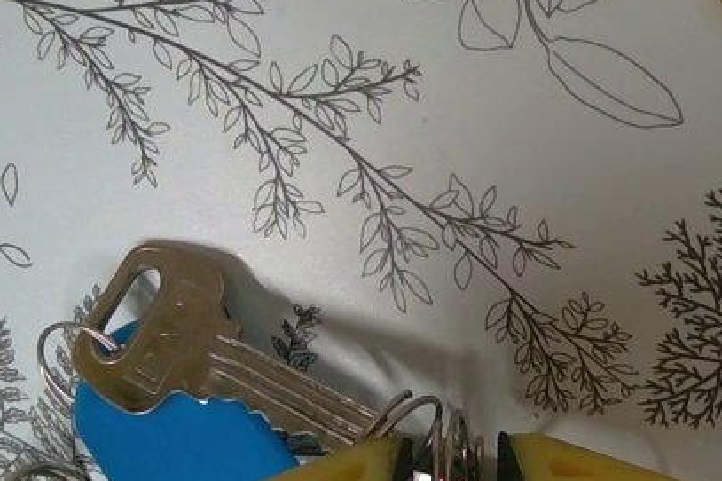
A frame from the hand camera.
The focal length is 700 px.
Would shoving the blue-headed key located at (185, 462) rightward bring it closer to the middle of the picture?

yes

If the photo were a map with north at the top, would the blue-headed key located at (185, 462) be south of the silver key located at (185, 329)?

yes

After flipping this image so top swaps with bottom, is the silver key located at (185, 329) on the right or left?

left

